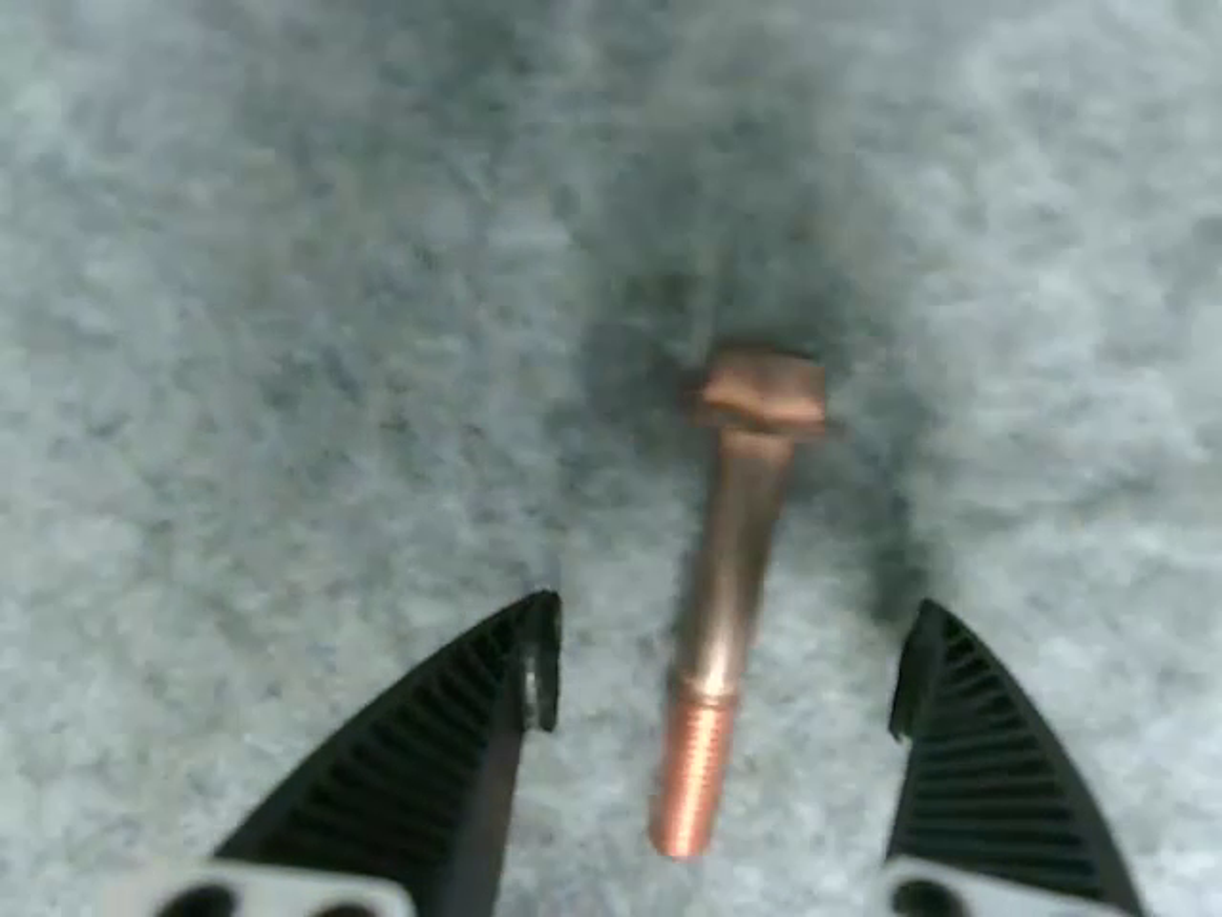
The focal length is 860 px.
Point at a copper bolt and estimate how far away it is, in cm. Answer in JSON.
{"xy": [736, 572], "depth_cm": 11.8}
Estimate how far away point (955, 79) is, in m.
0.109
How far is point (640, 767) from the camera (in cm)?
12.8
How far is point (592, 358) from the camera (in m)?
0.116
